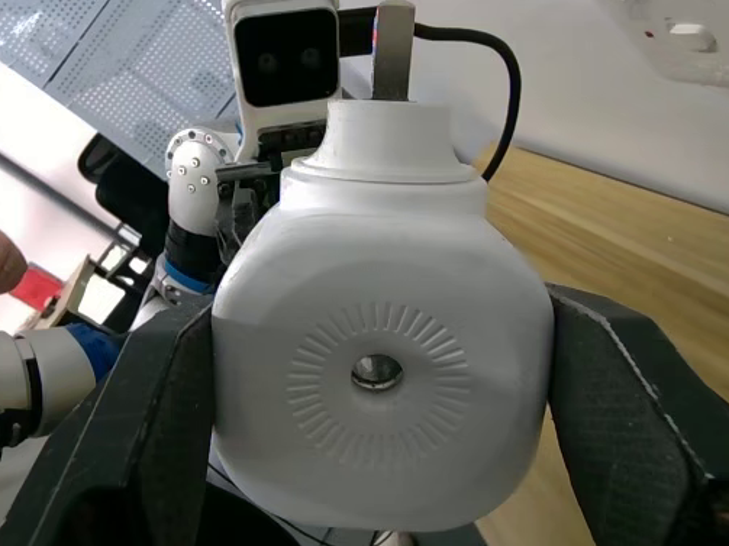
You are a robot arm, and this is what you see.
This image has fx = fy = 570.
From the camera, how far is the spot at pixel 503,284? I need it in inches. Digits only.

3.5

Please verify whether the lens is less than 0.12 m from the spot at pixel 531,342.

yes

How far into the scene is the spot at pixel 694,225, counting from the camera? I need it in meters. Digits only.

0.449

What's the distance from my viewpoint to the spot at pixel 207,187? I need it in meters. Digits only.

0.353

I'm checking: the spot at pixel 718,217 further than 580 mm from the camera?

no

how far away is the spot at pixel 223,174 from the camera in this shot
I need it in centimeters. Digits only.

25.1

